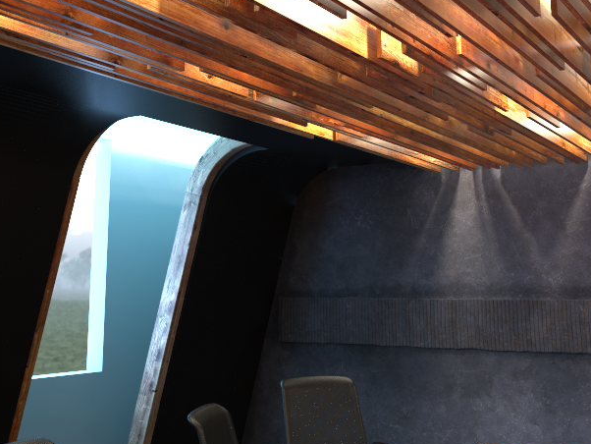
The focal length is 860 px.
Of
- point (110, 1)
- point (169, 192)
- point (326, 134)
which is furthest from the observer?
point (169, 192)

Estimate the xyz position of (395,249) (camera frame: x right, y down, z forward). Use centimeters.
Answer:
(98, 25, 867)

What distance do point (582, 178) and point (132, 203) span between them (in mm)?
4347

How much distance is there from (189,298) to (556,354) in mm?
3262

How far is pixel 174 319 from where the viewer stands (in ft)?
26.1

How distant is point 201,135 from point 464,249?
3.34 meters

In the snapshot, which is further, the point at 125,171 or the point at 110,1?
the point at 125,171

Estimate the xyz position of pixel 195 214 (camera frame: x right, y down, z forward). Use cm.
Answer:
(-91, -7, 787)

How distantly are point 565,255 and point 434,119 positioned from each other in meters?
2.63

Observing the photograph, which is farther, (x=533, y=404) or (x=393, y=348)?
(x=393, y=348)

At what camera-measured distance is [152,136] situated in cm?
914

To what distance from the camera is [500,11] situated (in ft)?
11.5

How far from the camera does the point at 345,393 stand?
6265 millimetres

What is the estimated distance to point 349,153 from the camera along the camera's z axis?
803 cm

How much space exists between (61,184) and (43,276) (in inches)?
27.3

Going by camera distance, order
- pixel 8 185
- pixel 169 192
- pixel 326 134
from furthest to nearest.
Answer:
1. pixel 169 192
2. pixel 326 134
3. pixel 8 185

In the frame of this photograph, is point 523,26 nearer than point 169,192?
Yes

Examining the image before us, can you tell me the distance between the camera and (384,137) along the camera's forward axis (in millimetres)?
6400

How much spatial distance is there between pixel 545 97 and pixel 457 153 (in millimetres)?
1714

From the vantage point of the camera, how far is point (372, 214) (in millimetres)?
8810

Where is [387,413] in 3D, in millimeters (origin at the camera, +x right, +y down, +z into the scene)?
(865, 1790, 8618)

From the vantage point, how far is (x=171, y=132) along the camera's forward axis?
9420 millimetres

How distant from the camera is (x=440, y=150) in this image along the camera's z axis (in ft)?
22.9
